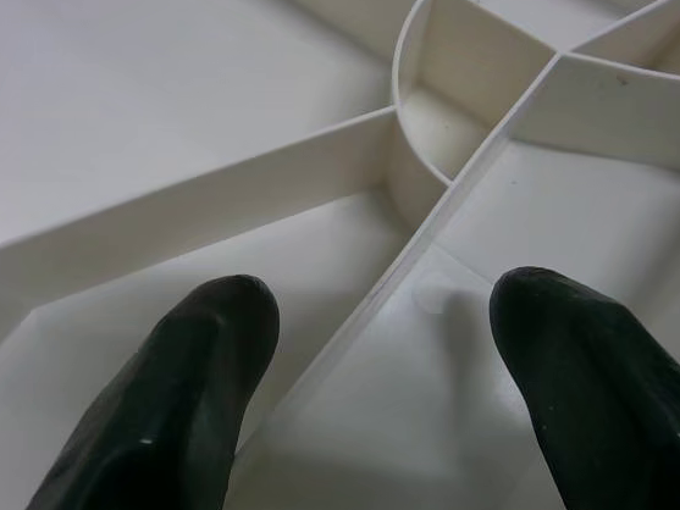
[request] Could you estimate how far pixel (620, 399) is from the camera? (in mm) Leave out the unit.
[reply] 61
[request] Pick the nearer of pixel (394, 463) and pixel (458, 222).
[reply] pixel (394, 463)
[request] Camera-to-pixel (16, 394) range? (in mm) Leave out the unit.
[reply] 120
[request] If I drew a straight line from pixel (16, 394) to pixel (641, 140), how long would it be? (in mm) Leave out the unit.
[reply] 169
